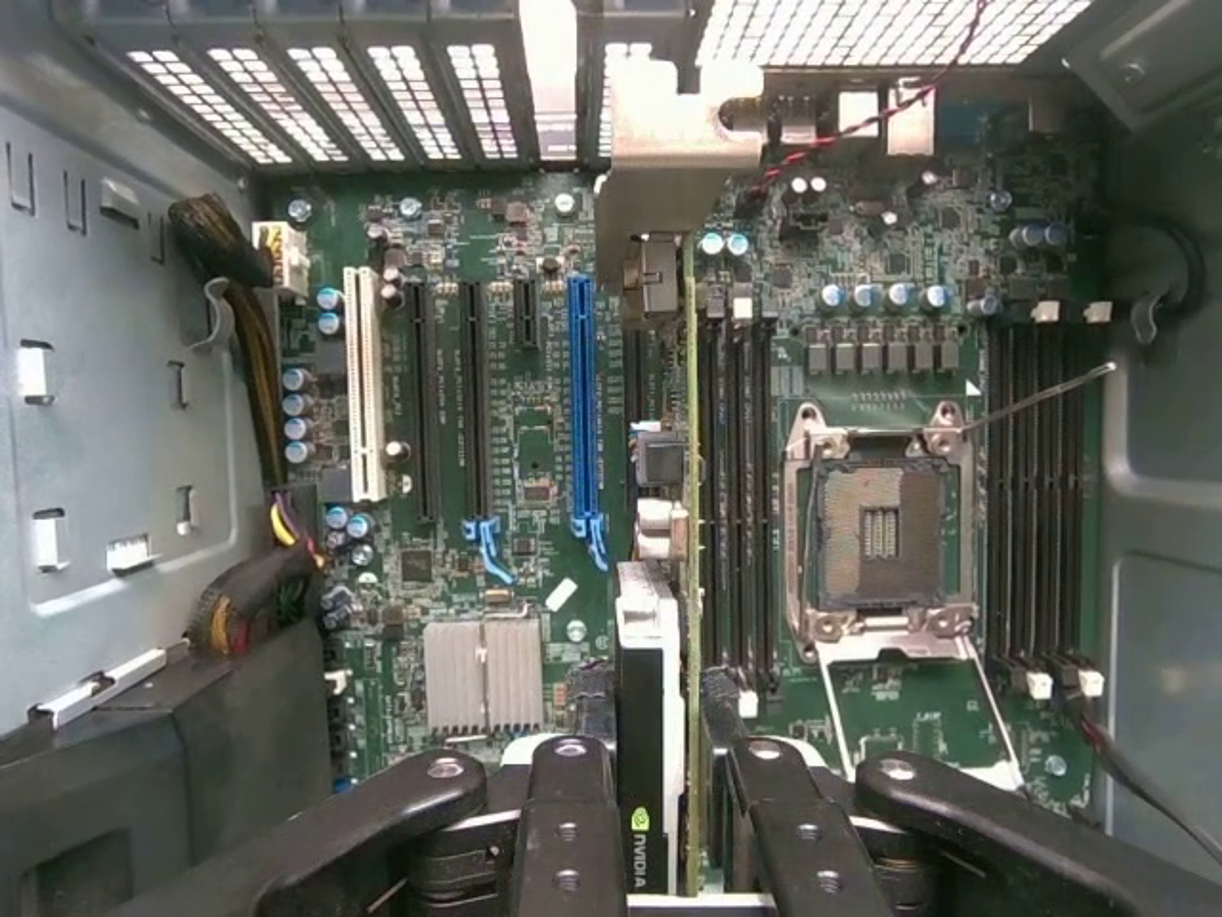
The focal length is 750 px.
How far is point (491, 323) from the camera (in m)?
0.29
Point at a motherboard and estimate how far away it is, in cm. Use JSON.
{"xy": [478, 402], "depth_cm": 28.7}
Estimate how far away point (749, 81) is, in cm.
11.4
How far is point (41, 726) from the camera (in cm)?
16.3
